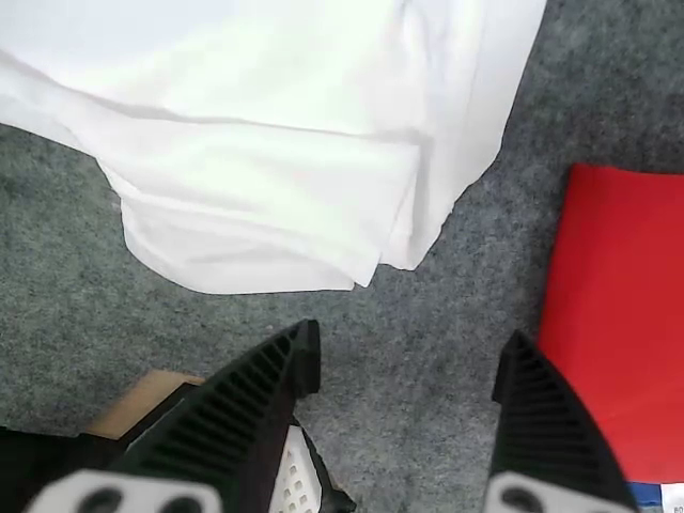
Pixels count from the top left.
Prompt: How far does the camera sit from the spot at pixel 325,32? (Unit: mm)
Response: Seen from the camera, the spot at pixel 325,32 lies at a depth of 176 millimetres.

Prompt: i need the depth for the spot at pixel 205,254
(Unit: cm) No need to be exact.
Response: Seen from the camera, the spot at pixel 205,254 lies at a depth of 21 centimetres.

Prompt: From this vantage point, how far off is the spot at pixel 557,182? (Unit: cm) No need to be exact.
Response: From the viewpoint of this photo, the spot at pixel 557,182 is 21 centimetres away.

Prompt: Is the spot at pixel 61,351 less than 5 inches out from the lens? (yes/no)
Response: No

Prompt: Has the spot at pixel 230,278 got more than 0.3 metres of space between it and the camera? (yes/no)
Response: No

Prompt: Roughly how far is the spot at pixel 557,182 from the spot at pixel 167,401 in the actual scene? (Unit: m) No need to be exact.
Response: The 3D distance between the spot at pixel 557,182 and the spot at pixel 167,401 comes to 0.22 metres.

